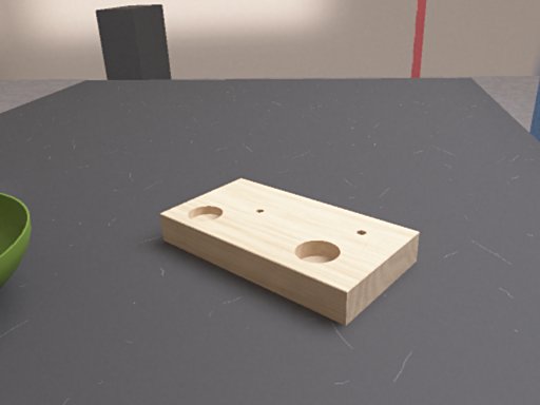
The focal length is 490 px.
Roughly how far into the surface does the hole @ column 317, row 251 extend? 1.0 cm
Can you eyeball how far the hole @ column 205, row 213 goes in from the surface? 0.6 cm
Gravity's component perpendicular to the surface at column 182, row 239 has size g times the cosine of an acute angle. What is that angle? 90°
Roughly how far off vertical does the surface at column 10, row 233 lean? 42°
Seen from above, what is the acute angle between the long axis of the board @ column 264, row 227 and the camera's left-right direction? 41°
